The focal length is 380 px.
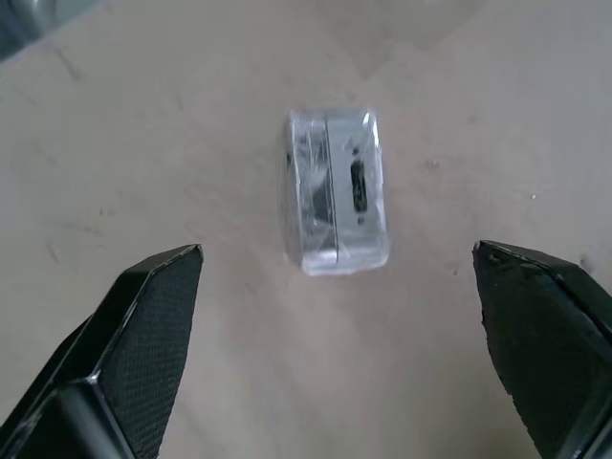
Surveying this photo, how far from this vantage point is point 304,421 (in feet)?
0.447

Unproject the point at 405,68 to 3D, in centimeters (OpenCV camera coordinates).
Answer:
(4.2, -6.4, 15.1)

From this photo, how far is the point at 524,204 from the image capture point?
152mm

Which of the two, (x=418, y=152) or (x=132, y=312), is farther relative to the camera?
(x=418, y=152)

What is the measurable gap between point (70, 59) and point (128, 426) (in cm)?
13.1

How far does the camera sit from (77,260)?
0.130 meters

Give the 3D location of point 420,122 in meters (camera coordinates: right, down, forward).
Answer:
(0.047, -0.042, 0.150)

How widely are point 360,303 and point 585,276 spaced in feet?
0.261

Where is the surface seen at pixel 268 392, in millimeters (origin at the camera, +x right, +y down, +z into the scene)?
(-12, 59, 135)

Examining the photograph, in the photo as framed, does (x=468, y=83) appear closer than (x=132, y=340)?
No

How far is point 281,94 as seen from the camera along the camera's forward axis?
14.4 centimetres

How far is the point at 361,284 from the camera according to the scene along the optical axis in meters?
0.140

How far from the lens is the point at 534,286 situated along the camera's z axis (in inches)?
2.84

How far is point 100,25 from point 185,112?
0.044m

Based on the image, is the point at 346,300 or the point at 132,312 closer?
the point at 132,312

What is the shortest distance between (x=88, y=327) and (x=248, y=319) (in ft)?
0.251

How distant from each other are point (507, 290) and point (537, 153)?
10.1 cm

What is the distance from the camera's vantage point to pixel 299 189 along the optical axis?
0.375 feet

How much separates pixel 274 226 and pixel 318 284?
0.088 feet

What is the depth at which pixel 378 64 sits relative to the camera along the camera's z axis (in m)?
0.150

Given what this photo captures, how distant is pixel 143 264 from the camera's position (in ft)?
0.258
